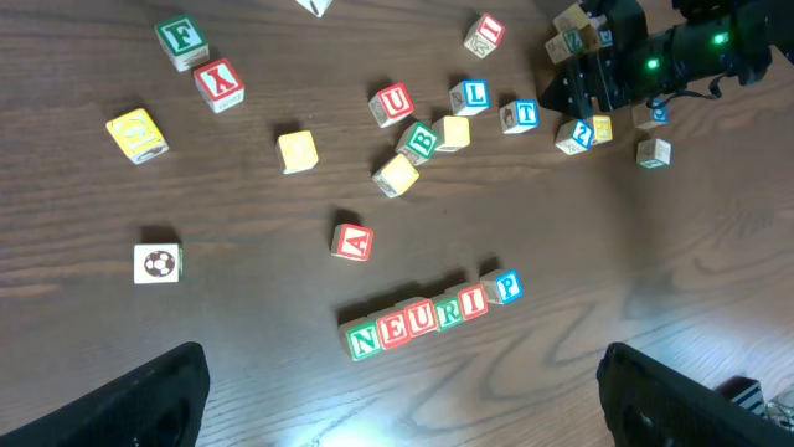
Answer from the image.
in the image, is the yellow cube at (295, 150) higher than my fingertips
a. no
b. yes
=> b. yes
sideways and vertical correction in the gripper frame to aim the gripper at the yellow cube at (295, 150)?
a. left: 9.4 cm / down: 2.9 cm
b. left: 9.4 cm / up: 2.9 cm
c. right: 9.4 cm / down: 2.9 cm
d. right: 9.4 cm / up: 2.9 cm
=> a. left: 9.4 cm / down: 2.9 cm
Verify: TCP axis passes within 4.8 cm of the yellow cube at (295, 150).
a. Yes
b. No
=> b. No
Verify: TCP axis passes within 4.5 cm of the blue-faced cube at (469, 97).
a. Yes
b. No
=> b. No
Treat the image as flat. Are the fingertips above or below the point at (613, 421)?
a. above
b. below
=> a. above
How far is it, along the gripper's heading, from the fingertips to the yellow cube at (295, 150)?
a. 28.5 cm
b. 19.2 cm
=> a. 28.5 cm
